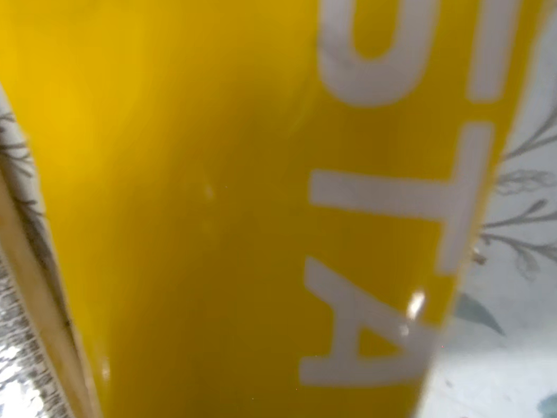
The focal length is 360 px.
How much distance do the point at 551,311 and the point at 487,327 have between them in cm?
1.5

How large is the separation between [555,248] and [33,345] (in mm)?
145

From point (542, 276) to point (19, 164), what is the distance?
14.8 cm

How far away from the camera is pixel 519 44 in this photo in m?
0.08

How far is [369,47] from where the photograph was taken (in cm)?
8.2

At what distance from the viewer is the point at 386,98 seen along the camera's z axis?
0.09 m

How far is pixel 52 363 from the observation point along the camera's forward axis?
109 millimetres

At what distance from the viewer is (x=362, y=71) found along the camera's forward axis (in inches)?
3.28

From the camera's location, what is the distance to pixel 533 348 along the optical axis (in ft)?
0.33

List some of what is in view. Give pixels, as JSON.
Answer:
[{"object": "outer yellow PASTATIME bag", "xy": [202, 170]}]

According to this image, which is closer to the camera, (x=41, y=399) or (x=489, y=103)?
(x=489, y=103)

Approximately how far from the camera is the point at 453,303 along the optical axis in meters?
0.10

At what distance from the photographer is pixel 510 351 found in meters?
0.10

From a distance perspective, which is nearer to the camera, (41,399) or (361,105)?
(361,105)

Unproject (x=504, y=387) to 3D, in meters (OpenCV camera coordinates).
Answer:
(0.063, 0.047, 0.106)

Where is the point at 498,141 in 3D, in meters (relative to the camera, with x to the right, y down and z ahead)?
(0.050, -0.015, 0.086)
